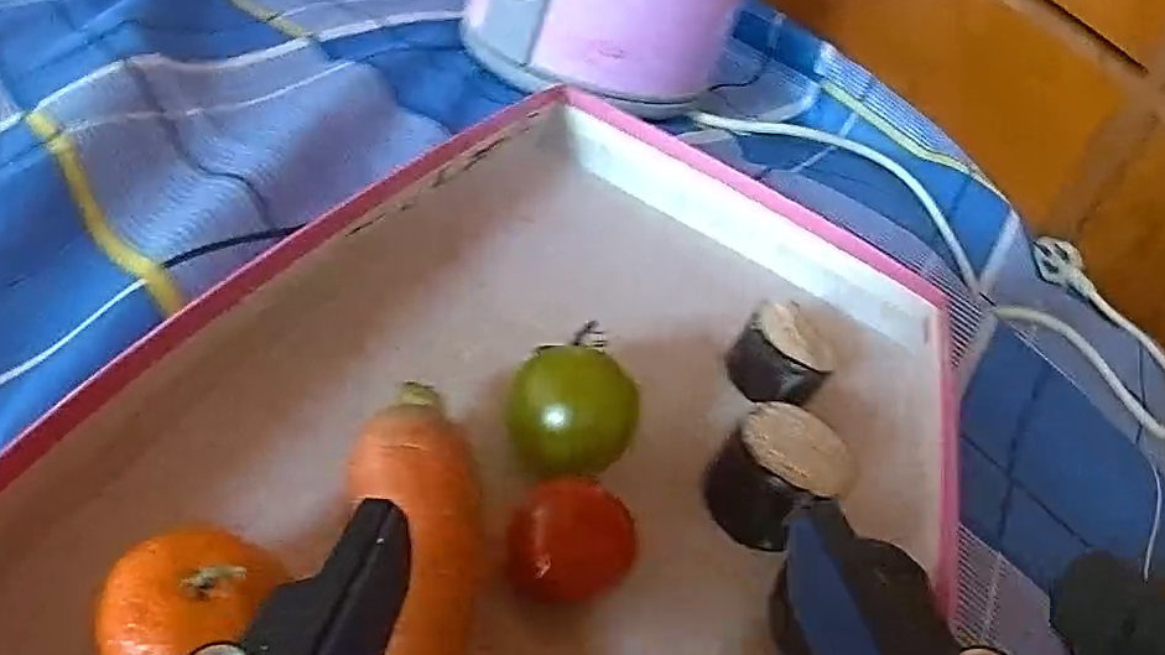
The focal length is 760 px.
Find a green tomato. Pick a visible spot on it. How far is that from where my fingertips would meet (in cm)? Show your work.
Where the fingertips would meet: pixel (594, 508), depth ≈ 13.1 cm
Green tomato: pixel (572, 401), depth ≈ 18.1 cm
Ahead = object depth − fingertip depth = 18.1 − 13.1 = 5.0 cm
Right of the fingertips ≈ -0.5 cm
Down from the fingertips ≈ -1.3 cm
Total distance = √(ahead² + right² + down²) = √(5.0² + (-0.5)² + (-1.3)²) = 5.2 cm
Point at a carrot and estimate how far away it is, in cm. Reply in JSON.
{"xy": [414, 463], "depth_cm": 14.9}
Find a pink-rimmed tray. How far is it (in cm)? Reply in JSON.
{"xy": [551, 217], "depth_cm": 28.9}
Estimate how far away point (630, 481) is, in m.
0.204
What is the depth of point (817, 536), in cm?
10.4
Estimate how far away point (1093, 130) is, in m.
0.443
